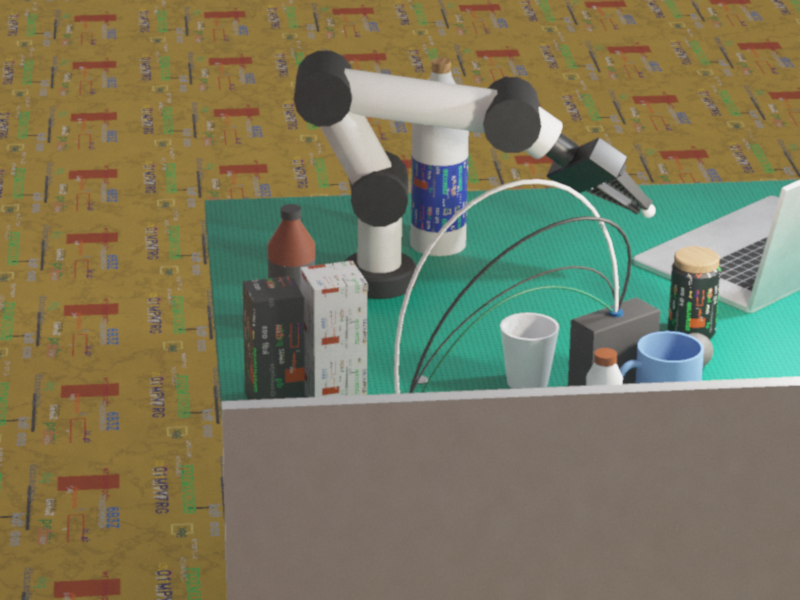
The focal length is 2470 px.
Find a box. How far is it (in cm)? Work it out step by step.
Location: (334, 330)
Edge pixels: (304, 330), (366, 328)
Span in the image = √((366 - 304)² + (330 - 328)²) = 62 px
Actual span ≈ 8.6 cm
Distance from the camera = focal length × actual span / span in the image = 2470 × 8.6 / 62 = 342.6 cm
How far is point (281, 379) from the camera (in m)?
3.420
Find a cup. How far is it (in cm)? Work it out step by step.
Location: (528, 349)
Edge pixels: (503, 351), (553, 351)
Span in the image = 553 - 503 = 50 px
Actual span ≈ 7.0 cm
Distance from the camera = focal length × actual span / span in the image = 2470 × 7.0 / 50 = 345.8 cm
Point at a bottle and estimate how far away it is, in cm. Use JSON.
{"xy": [438, 180], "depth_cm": 383.9}
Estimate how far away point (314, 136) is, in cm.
587.5
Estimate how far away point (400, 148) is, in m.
5.815
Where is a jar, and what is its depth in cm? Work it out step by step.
Location: (694, 291)
Edge pixels: (691, 333), (697, 246)
Span in the image = √((697 - 691)² + (333 - 246)²) = 87 px
Actual span ≈ 12.8 cm
Distance from the camera = focal length × actual span / span in the image = 2470 × 12.8 / 87 = 363.4 cm
